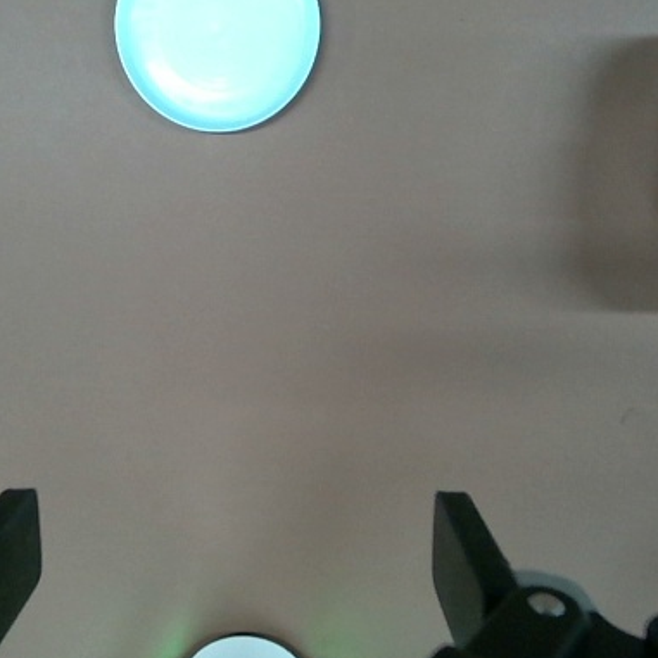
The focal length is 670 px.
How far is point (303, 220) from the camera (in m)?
0.645
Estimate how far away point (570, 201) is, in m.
0.634
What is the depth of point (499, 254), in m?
0.645
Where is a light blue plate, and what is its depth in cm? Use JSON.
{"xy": [216, 9], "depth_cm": 60.7}
